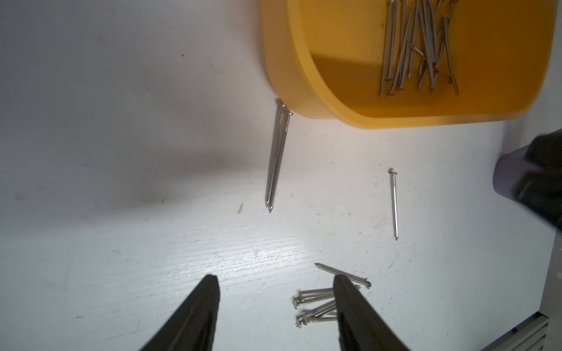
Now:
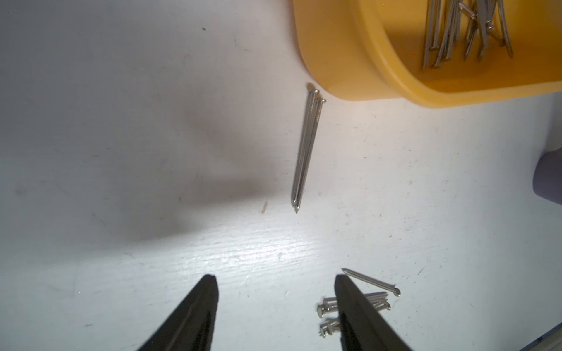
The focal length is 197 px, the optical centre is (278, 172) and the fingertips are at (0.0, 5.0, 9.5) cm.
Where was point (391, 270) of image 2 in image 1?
[362, 265]
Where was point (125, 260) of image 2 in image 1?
[113, 257]
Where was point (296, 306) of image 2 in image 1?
[273, 298]
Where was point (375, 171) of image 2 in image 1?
[342, 175]
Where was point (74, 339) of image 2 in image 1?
[66, 330]
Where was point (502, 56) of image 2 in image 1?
[450, 91]
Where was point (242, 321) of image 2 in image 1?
[222, 313]
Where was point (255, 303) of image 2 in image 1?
[234, 296]
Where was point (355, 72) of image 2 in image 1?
[307, 99]
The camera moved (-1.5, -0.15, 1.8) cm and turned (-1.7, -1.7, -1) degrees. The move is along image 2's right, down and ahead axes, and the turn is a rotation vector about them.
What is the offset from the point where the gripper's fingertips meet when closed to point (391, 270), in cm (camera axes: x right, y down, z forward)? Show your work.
Same point in image 1: (362, 265)
Lens distortion: small
Corrected for the turn = (362, 265) rotated by (1.7, 1.7, 1) degrees = (366, 261)
Shift in x = 366 − 391 = -25 px
Pixels from centre = 366 − 278 = 88 px
Depth = (focal length × move right − pixels from centre × move ahead) ÷ shift = (197 × (-1.5) − 88 × 1.8) ÷ (-25) = (-295.5 − 158.4) ÷ (-25) = -453.9 ÷ (-25) = 18.2 cm
Right of the camera ≈ 10.4 cm
Down from the camera ≈ 8.5 cm
From the fingertips = (right, down, depth) − fingertips = (10.4, 8.5, 18.2) − (0.0, 5.0, 9.5) = (10.4, 3.5, 8.7) cm
Is that point where the fingertips would close? no
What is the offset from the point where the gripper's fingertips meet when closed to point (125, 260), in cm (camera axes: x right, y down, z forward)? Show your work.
Same point in image 1: (113, 257)
Lens distortion: small
Corrected for the turn = (113, 257) rotated by (1.7, 1.7, 1) degrees = (123, 246)
Shift in y = 246 − 260 = -14 px
Pixels from centre = 246 − 172 = 74 px
Depth = (focal length × move down − pixels from centre × move ahead) ÷ shift = (197 × (-0.15) − 74 × 1.8) ÷ (-14) = (-29.55 − 133.2) ÷ (-14) = -162.75 ÷ (-14) = 11.6 cm
Right of the camera ≈ -9.0 cm
Down from the camera ≈ 4.9 cm
From the fingertips = (right, down, depth) − fingertips = (-9.0, 4.9, 11.6) − (0.0, 5.0, 9.5) = (-9.0, -0.1, 2.1) cm
Is that point where the fingertips would close? no
